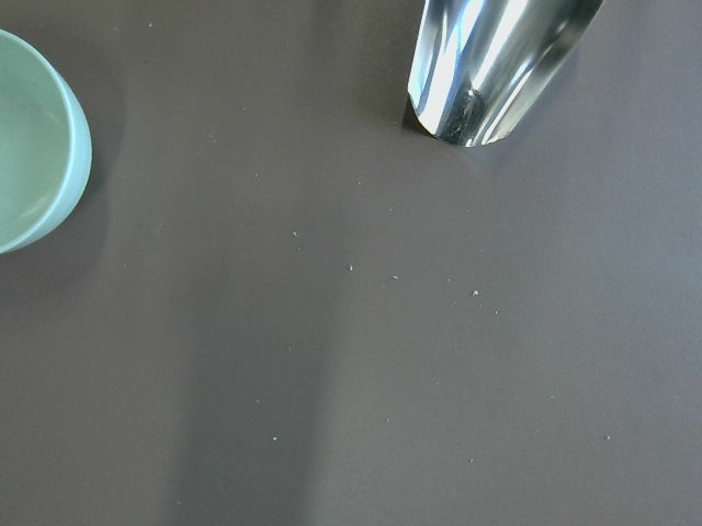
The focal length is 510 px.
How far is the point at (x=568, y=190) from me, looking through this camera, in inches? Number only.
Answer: 12.8
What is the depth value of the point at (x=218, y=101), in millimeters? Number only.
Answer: 337
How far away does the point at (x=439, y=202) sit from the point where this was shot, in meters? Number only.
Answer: 0.330
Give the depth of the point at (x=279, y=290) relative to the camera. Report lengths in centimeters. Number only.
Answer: 33.5
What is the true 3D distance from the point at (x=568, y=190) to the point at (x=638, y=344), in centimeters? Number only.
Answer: 10.9
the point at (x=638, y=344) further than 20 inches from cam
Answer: No
